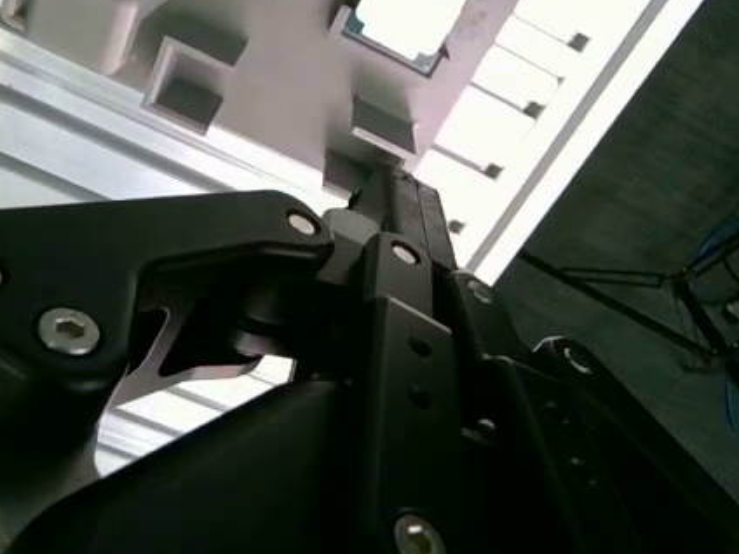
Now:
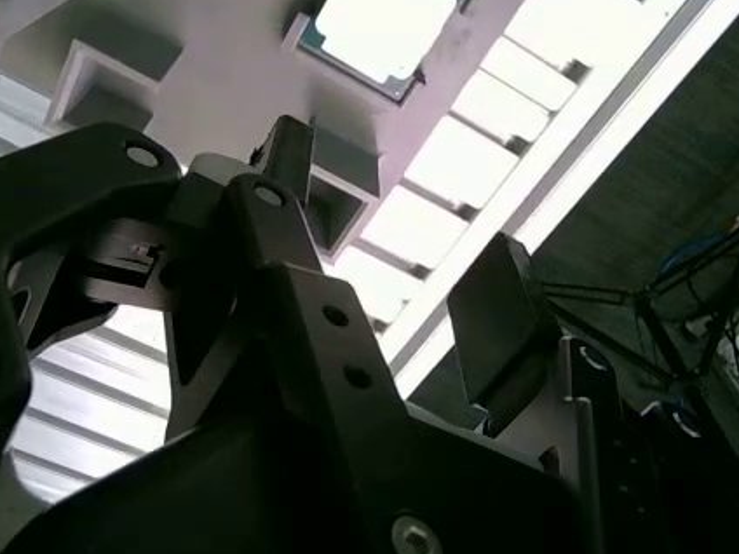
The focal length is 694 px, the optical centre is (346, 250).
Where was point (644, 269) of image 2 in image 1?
[681, 253]
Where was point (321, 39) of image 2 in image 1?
[361, 25]
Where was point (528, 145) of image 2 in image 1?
[542, 109]
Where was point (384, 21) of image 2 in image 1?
[412, 8]
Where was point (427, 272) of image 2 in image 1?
[461, 226]
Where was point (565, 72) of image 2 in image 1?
[570, 43]
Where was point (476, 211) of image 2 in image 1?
[500, 170]
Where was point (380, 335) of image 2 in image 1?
hidden
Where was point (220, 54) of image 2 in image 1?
[278, 45]
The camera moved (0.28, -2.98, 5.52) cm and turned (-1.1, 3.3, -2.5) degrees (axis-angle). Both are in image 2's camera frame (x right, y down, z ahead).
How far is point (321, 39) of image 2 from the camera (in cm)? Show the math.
In image 1: (361, 25)
Lens distortion: small
Without the rotation = (361, 25) rotated by (1.1, -3.3, 2.5) degrees = (331, 10)
Parallax in y = 10 - 39 = -29 px
Pixels from centre = 10 - 250 = -240 px
Depth = (focal length * move down - pixels from centre * move ahead) / parallax = (694 * (-2.98) - (-240) * 5.52) / (-29) = (-2068.12 - (-1324.8)) / (-29) = -743.32 / (-29) = 25.6 cm
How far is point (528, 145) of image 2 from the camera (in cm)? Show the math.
In image 1: (542, 109)
Lens distortion: small
Without the rotation = (542, 109) rotated by (1.1, -3.3, 2.5) degrees = (506, 105)
Parallax in y = 105 - 145 = -40 px
Pixels from centre = 105 - 250 = -145 px
Depth = (focal length * move down - pixels from centre * move ahead) / parallax = (694 * (-2.98) - (-145) * 5.52) / (-40) = (-2068.12 - (-800.4)) / (-40) = -1267.72 / (-40) = 31.7 cm
